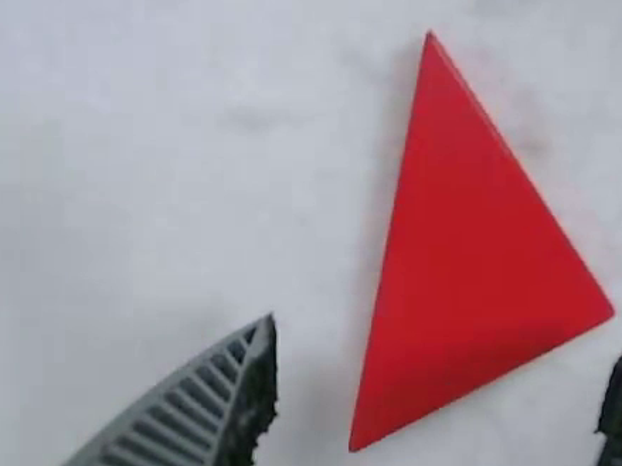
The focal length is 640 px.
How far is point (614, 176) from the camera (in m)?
0.134
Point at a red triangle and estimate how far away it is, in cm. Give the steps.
Location: (486, 286)
Opposite edges: (388, 241), (594, 280)
Apparent span = sqrt((594 - 388)^2 + (280 - 241)^2) = 210 px
Physical span ≈ 4.4 cm
Distance = focal length * physical span / apparent span = 640 * 4.4 / 210 = 13.4 cm
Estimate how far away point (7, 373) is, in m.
0.179
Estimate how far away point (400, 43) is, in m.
0.134
